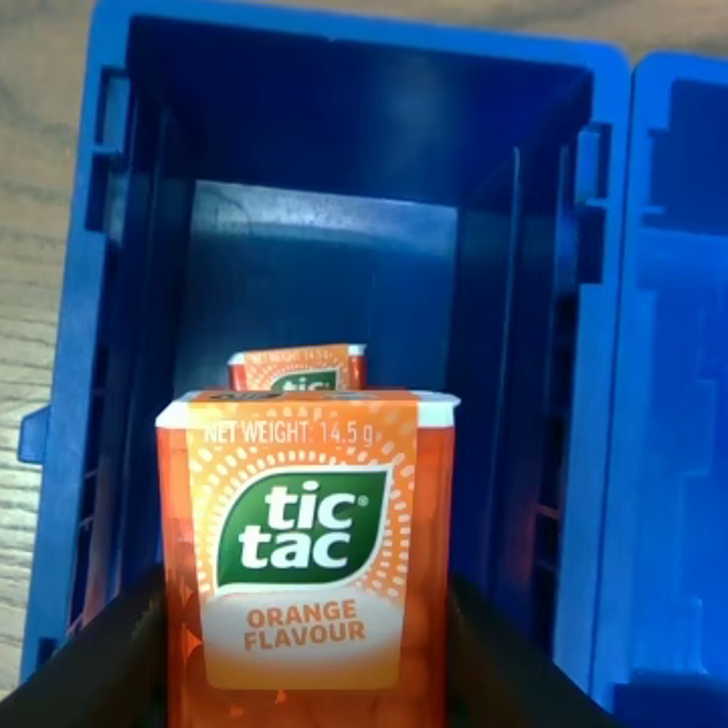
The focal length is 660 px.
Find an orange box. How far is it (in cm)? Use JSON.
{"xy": [304, 474], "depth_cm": 7.9}
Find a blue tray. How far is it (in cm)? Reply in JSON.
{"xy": [362, 180], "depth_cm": 18.4}
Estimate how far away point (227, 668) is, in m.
0.079
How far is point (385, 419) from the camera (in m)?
0.080
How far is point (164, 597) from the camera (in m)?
0.087
